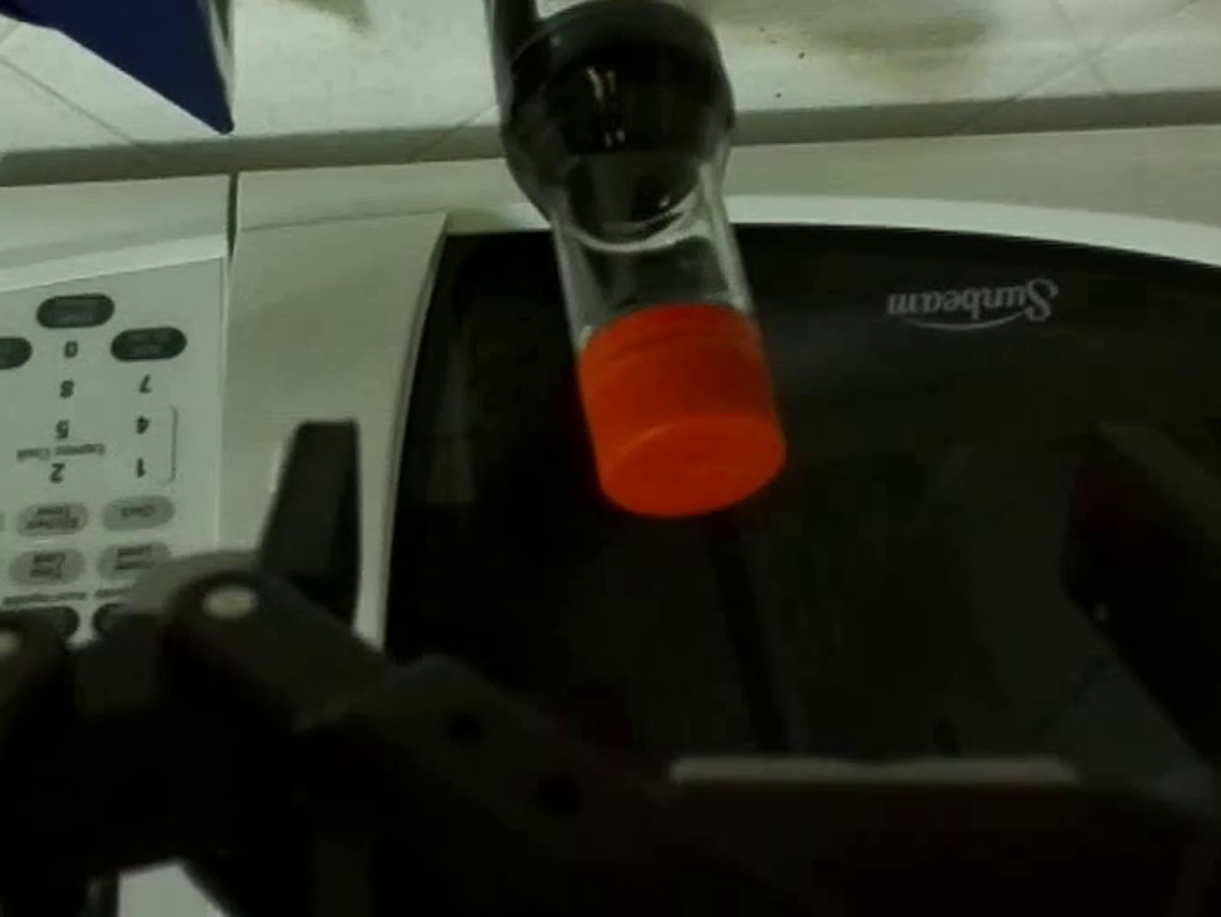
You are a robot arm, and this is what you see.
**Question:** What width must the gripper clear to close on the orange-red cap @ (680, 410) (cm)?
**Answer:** approximately 3.1 cm

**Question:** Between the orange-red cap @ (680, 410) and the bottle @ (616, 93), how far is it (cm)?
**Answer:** approximately 7.1 cm

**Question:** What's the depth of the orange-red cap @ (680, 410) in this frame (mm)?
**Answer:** approximately 213 mm

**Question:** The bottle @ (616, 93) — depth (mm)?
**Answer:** approximately 253 mm

